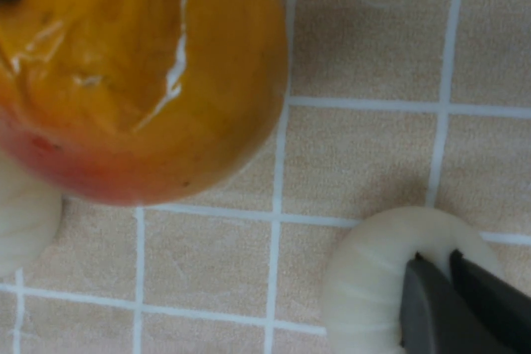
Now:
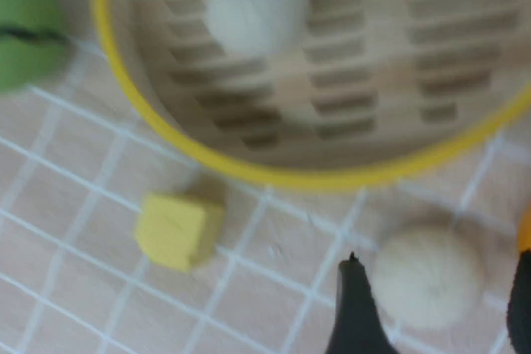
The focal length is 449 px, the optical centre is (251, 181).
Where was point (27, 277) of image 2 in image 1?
out of view
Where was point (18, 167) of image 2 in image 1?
out of view
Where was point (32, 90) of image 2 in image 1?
out of view
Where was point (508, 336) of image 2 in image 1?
on the gripper
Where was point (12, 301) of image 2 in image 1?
out of view
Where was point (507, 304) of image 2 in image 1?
on the gripper
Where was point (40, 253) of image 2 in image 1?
out of view
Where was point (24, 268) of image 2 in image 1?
out of view
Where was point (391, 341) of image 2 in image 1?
on the gripper
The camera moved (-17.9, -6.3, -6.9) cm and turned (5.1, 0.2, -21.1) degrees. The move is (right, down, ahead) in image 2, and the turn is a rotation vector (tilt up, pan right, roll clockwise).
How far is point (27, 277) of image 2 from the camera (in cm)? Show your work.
Match in image 1: out of view, so can't triangulate
Estimated depth ≈ 28.1 cm
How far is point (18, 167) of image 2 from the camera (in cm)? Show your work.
Match in image 1: out of view, so can't triangulate
Estimated depth ≈ 28.3 cm
